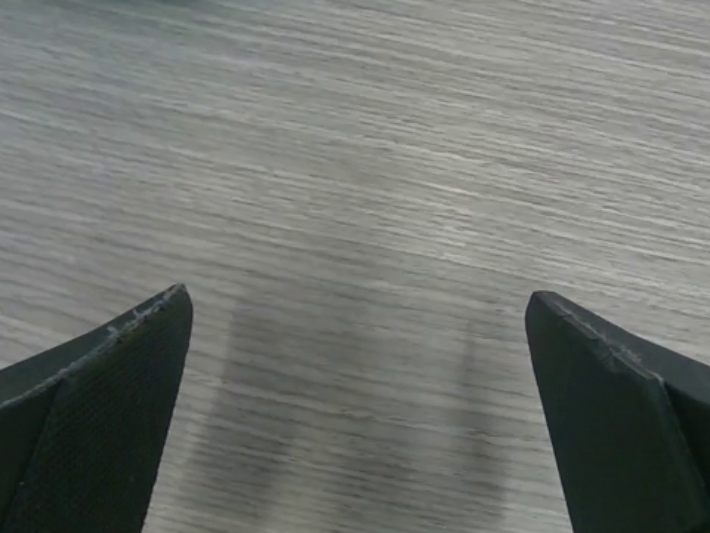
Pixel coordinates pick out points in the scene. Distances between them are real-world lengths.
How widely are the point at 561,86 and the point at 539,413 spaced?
4.50 inches

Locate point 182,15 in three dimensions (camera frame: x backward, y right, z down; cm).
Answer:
(-21.1, -6.3, -9.2)

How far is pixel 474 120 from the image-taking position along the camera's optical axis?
19.9cm

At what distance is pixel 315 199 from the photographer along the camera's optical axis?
0.625 ft

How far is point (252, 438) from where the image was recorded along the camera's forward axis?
170mm

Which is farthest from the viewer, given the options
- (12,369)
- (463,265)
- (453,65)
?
(453,65)

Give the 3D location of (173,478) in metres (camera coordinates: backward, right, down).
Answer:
(-0.167, -0.050, 0.059)

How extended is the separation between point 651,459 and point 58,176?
18.6 cm

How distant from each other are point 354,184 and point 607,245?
85 millimetres

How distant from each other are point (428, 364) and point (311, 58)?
115 millimetres

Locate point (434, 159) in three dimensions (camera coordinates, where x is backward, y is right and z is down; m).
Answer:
(-0.194, 0.027, -0.036)

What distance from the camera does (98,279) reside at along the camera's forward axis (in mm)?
183

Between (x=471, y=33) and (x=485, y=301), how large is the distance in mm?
101

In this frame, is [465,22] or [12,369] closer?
[12,369]

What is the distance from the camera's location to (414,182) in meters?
0.192

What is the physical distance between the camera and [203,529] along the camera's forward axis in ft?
0.536

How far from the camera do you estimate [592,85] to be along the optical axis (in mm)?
203

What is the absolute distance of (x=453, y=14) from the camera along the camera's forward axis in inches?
8.31

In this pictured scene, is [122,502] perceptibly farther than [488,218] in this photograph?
No

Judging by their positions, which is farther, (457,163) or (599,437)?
(457,163)

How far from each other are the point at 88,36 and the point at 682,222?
0.715 ft

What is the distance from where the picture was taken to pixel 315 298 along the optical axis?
0.594 feet

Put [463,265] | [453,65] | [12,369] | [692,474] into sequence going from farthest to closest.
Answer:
1. [453,65]
2. [463,265]
3. [12,369]
4. [692,474]
